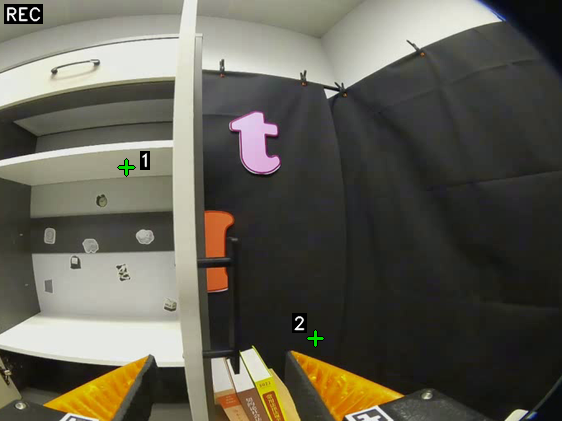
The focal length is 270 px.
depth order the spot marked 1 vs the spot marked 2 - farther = the spot marked 2
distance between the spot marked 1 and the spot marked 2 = 49 centimeters
